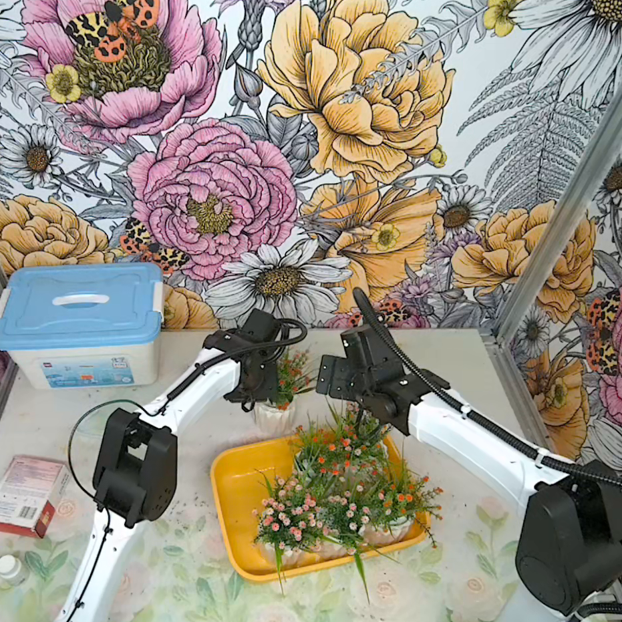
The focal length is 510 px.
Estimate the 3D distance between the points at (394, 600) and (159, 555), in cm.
40.7
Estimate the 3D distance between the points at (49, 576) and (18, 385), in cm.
45.6
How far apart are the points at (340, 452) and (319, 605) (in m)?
0.255
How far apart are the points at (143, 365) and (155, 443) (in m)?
0.494
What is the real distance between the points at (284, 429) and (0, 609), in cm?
59.5
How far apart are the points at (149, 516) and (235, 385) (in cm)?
23.2
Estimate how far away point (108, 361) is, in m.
1.045
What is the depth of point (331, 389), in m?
0.822
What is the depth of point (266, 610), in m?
0.838
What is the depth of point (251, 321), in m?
0.846
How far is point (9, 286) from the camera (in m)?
1.085
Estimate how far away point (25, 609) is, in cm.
83.5
